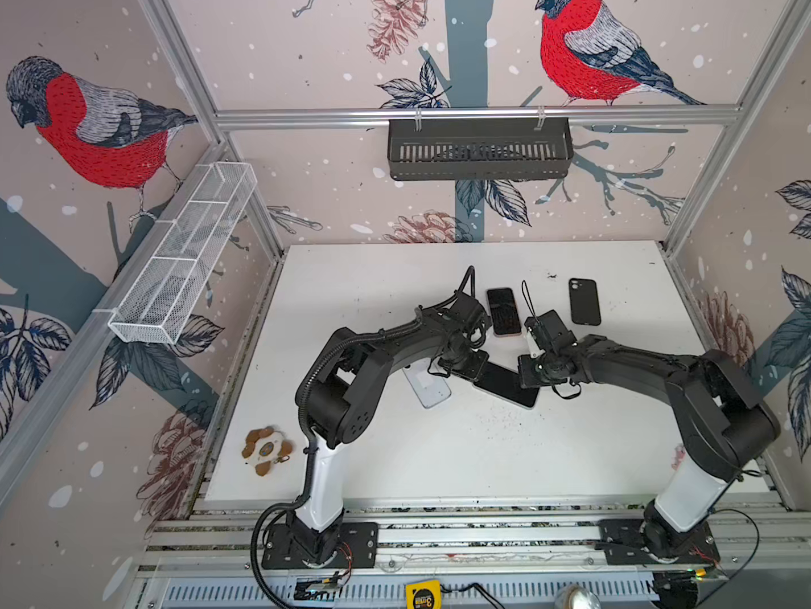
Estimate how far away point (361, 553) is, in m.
0.736
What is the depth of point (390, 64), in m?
0.887
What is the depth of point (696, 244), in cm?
118.1
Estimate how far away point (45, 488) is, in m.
0.595
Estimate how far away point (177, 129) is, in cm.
86.3
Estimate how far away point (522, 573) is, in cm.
72.6
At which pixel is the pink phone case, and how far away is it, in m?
(506, 317), 1.085 m
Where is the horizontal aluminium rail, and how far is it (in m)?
(484, 114), 0.972 m
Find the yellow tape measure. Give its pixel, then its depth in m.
(419, 595), 0.682 m
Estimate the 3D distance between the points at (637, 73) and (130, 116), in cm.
100.5
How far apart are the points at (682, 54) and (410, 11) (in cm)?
57.5
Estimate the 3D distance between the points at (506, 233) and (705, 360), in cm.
78.4
